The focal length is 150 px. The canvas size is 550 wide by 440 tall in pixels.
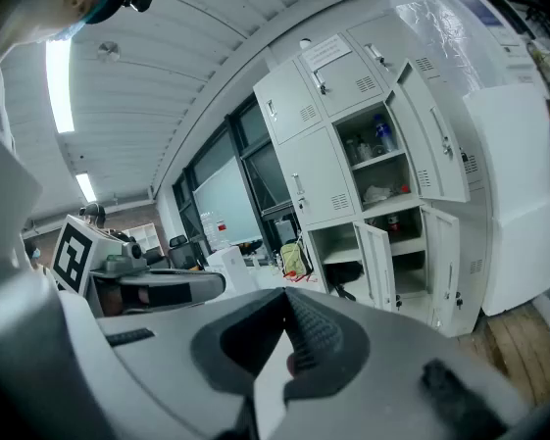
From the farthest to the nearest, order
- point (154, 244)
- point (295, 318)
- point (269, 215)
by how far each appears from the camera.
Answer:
point (154, 244) > point (269, 215) > point (295, 318)

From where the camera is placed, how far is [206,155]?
257.6 cm

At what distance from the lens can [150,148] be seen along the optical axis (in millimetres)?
2242

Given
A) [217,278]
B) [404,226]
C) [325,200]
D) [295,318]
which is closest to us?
[295,318]

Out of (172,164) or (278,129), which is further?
(172,164)

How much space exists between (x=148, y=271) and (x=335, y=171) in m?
0.70

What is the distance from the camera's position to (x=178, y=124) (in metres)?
2.04

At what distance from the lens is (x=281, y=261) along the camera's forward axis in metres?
1.70

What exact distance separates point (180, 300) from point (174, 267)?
293.1 cm

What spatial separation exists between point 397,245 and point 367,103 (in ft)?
2.31

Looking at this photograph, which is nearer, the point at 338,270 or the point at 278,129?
the point at 278,129

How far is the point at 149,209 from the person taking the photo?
11.901 ft

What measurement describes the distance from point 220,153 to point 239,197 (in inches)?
36.08

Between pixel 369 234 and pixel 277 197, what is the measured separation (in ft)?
4.89

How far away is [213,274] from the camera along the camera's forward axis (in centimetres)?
15.2

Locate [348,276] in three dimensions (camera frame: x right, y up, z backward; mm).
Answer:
(470, -371, -863)

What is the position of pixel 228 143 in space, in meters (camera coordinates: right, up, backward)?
(-0.750, 1.221, -2.171)

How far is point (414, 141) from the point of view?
36.8 centimetres

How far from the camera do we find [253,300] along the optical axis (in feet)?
0.29

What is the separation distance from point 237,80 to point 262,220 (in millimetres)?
1818

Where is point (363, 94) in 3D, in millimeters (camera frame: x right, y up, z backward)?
(374, 540, -455)

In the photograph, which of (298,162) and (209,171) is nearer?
(298,162)

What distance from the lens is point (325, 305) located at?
0.08 metres
